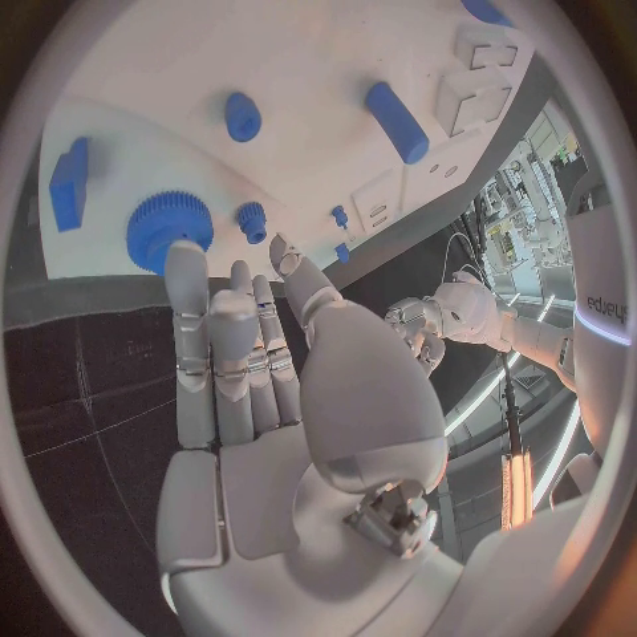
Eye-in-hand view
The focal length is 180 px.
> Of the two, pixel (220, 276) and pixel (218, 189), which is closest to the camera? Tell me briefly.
Pixel (218, 189), it seems.
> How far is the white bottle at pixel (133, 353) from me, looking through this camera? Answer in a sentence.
There isn't a white bottle in this view.
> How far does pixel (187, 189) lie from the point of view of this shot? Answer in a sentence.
That's 8.1 centimeters.
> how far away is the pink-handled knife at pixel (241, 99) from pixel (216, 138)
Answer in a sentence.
No pink-handled knife in view, so I can't say.
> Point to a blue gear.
(170, 230)
